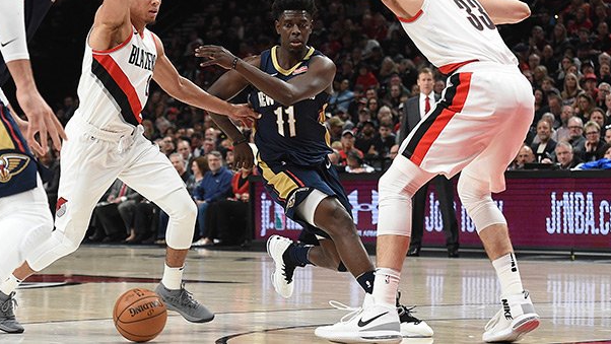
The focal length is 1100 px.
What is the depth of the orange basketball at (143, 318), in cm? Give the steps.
Edges: (112, 314), (168, 314)
True size ≈ 28.3 cm
Size in pixels = 168 - 112 = 56 px
Depth = focal length · true size / size in pixels = 1100 · 28.3 / 56 = 555.9 cm
